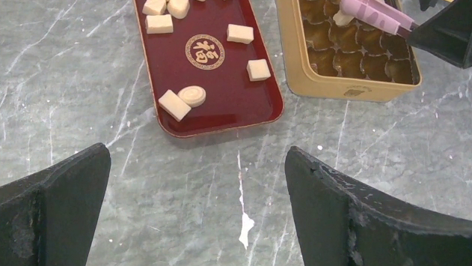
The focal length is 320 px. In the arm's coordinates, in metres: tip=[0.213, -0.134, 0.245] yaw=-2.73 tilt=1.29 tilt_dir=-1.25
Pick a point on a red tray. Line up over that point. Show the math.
Red tray: pixel (244, 102)
Going straight down, the gripper lands at: (141, 205)
Gap right in the image ≈ 0.122 m
Gap up in the image ≈ 0.137 m
Image right, in the arm's axes = (cos(yaw), sin(yaw)) = (cos(-2.73), sin(-2.73)) = (-0.916, -0.400)
Image up, in the arm's axes = (-sin(yaw), cos(yaw)) = (0.400, -0.916)
Move = gap right × image right + gap up × image up = 0.122 × (-0.916, -0.400) + 0.137 × (0.400, -0.916) = (-0.057, -0.174) m
Target = tip + move = (0.213, -0.134) + (-0.057, -0.174) = (0.156, -0.308) m
Distance to move = √((-0.057)² + (-0.174)²) = 0.183 m
Lined up to begin with (within 0.02 m)? 0.183 ≥ 0.02, so no
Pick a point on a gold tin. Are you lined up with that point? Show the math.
Gold tin: pixel (349, 61)
Going straight down, the gripper lands at: (141, 205)
Gap right in the image ≈ 0.260 m
Gap up in the image ≈ 0.196 m
Image right, in the arm's axes = (cos(yaw), sin(yaw)) = (cos(-2.73), sin(-2.73)) = (-0.916, -0.400)
Image up, in the arm's axes = (-sin(yaw), cos(yaw)) = (0.400, -0.916)
Move = gap right × image right + gap up × image up = 0.260 × (-0.916, -0.400) + 0.196 × (0.400, -0.916) = (-0.160, -0.284) m
Target = tip + move = (0.213, -0.134) + (-0.160, -0.284) = (0.053, -0.418) m
Distance to move = √((-0.160)² + (-0.284)²) = 0.326 m
Lined up (within 0.02 m)? 0.326 ≥ 0.02, so no
